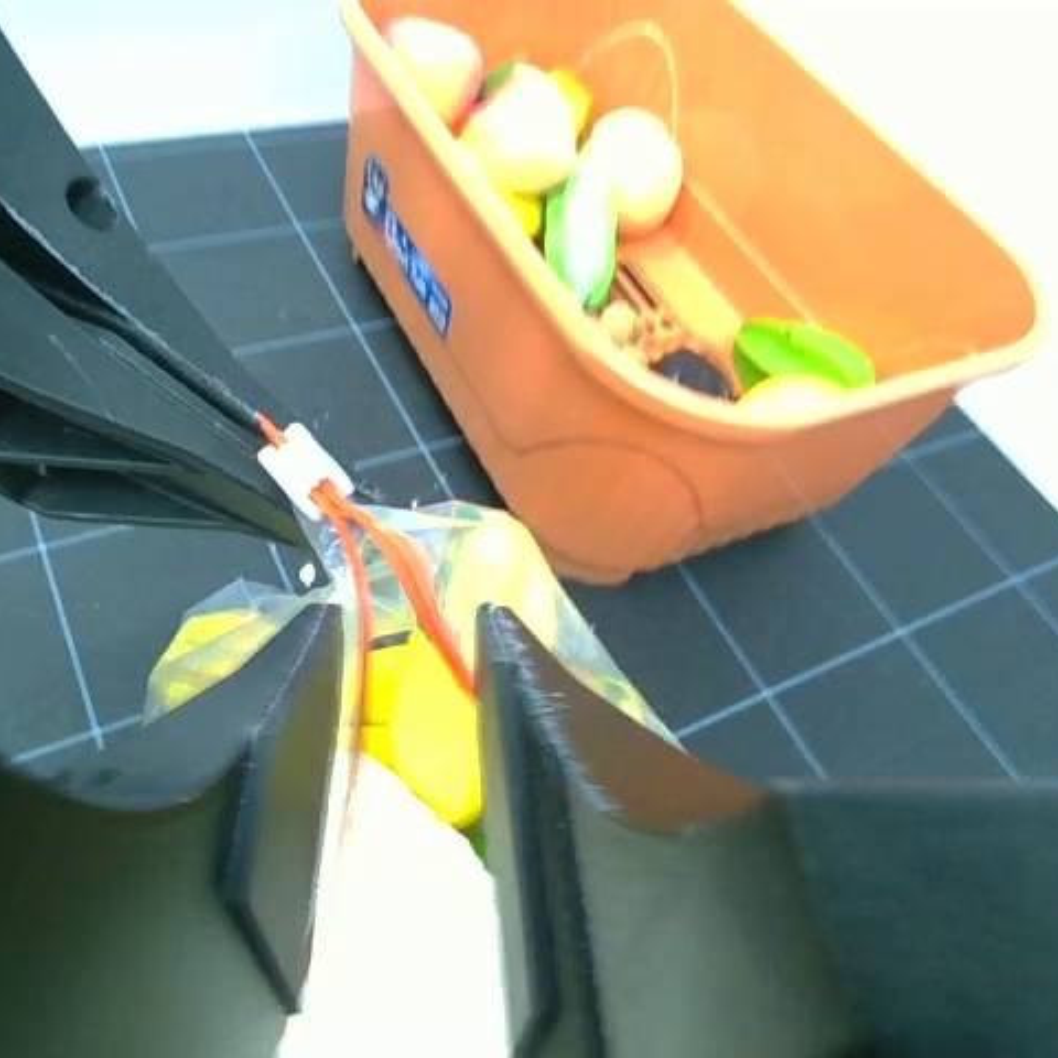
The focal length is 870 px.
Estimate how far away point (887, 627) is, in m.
0.502
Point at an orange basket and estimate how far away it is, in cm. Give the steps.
Position in the image: (801, 219)
Opposite edges: (427, 373), (817, 80)
Size in the image = √((817 − 427)² + (373 − 80)²) = 488 px
Physical size ≈ 29.3 cm
Depth = focal length × physical size / size in the image = 870 × 29.3 / 488 = 52.2 cm
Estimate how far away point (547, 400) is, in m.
0.393
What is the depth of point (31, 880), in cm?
4.3
